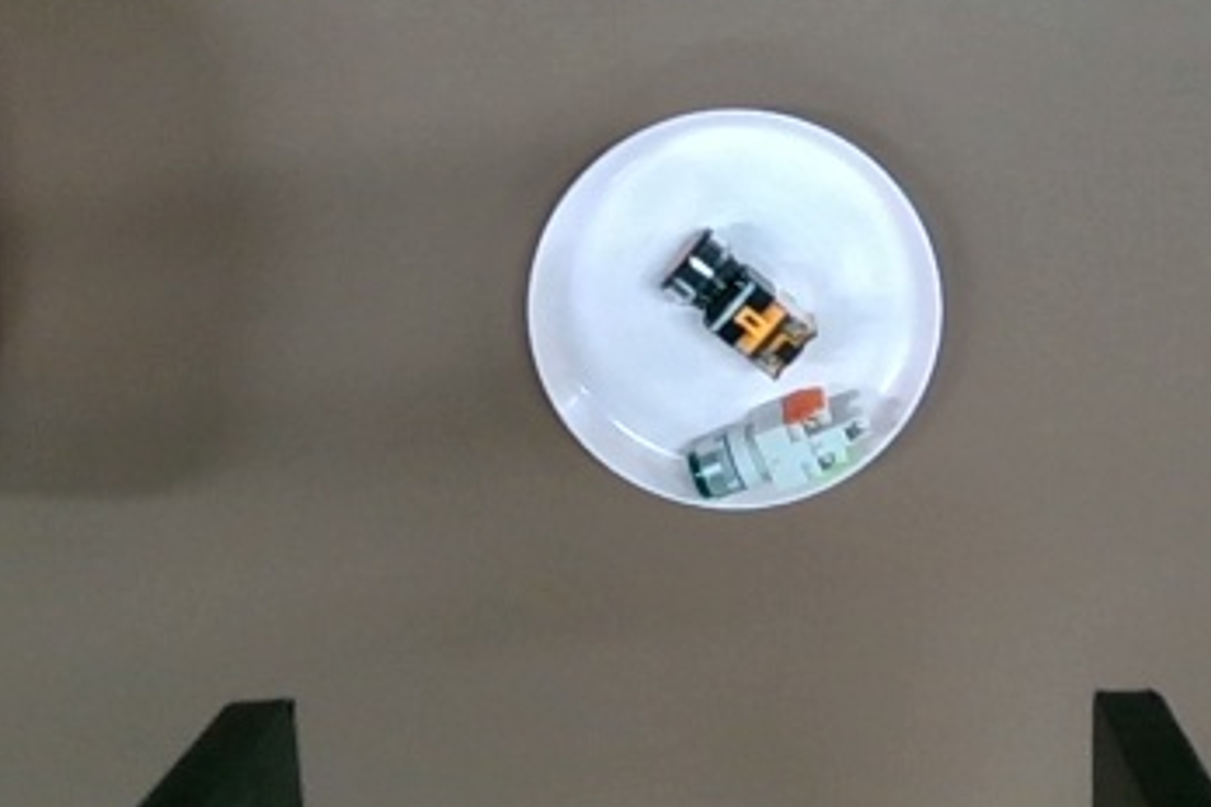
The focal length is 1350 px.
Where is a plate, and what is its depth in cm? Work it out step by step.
Pixel: (642, 380)
Edge pixels: (530, 309), (941, 309)
Size in pixels = 941 - 530 = 411 px
Real size ≈ 18.4 cm
Distance = focal length · real size / size in pixels = 1350 · 18.4 / 411 = 60.4 cm
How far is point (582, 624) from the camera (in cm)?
64.8
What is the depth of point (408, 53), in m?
0.594
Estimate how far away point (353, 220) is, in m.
0.609
